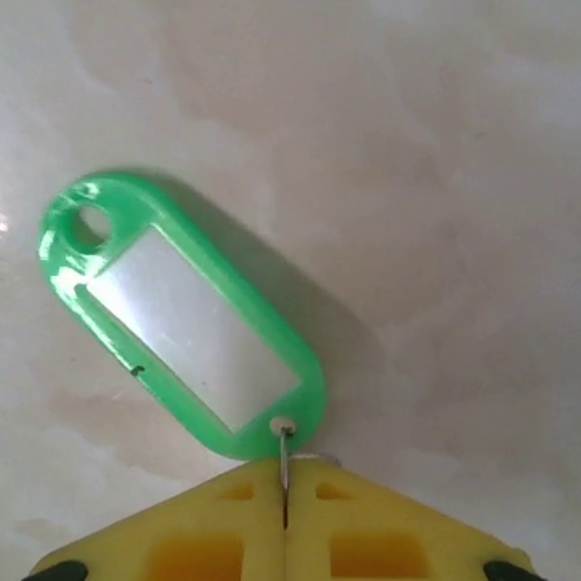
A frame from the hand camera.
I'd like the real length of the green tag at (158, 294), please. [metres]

0.054 m

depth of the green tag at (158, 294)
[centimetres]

9.3 cm

